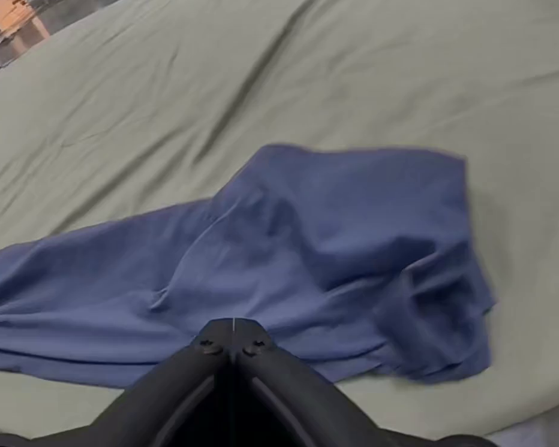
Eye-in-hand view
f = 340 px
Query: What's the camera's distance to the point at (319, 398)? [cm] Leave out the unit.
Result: 7.3
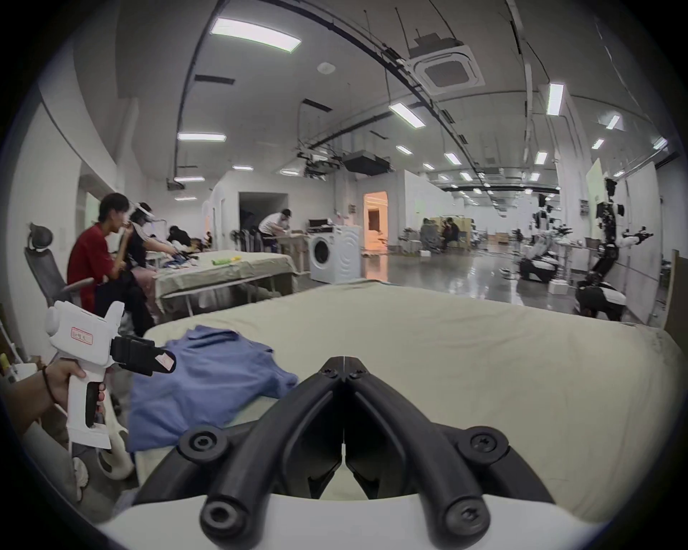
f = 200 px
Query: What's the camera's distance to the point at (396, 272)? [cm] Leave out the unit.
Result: 395.5
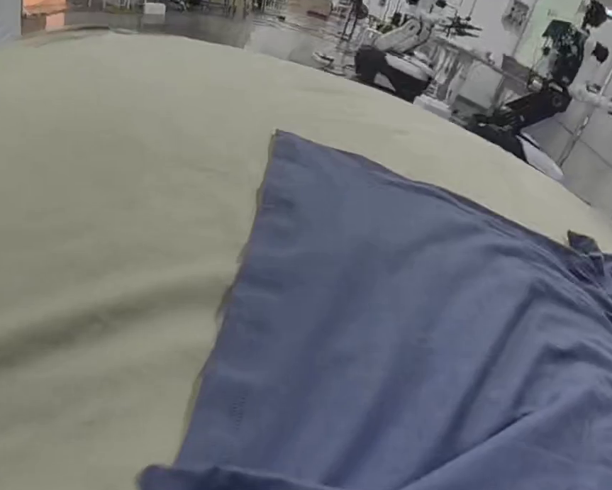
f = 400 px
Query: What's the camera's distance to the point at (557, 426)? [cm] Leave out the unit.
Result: 22.5
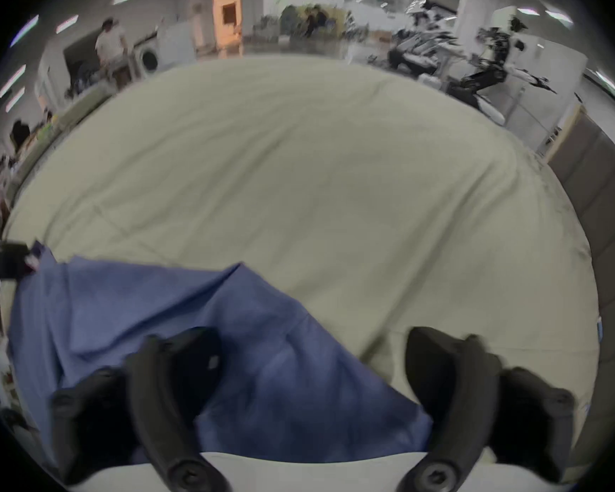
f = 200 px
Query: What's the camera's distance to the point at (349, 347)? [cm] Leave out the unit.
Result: 10.1
